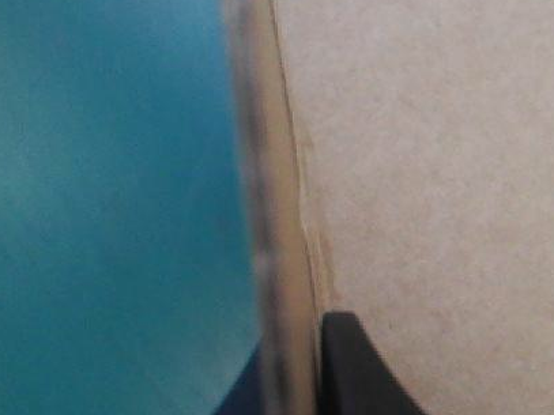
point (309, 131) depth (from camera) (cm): 22.3
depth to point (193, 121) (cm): 23.1
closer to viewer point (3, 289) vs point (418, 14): point (418, 14)
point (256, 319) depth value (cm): 23.4
